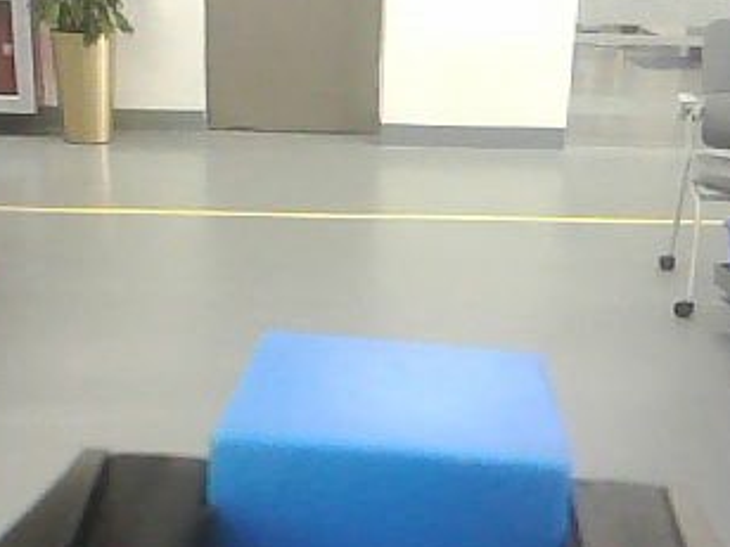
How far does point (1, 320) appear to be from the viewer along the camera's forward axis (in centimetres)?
320.3

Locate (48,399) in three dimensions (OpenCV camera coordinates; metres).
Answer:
(-0.736, 0.291, 2.722)

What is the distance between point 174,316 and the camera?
327.5cm

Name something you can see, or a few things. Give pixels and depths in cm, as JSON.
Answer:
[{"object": "blue block", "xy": [387, 543], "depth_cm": 10.1}]

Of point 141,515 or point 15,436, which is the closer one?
point 141,515

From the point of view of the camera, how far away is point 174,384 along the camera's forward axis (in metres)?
2.814

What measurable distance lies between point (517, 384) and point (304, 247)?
3850 mm

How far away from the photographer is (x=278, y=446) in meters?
0.100

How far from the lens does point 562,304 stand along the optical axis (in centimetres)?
343.9

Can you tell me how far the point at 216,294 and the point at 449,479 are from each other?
3396mm

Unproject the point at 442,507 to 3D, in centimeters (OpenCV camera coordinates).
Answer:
(0.7, 2.0, 10.0)

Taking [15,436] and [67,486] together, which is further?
[15,436]

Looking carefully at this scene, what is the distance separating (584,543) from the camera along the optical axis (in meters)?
0.097

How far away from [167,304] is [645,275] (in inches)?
58.95

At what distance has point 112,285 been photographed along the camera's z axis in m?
3.518

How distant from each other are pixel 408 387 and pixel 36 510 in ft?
0.115

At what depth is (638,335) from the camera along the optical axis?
3207 millimetres
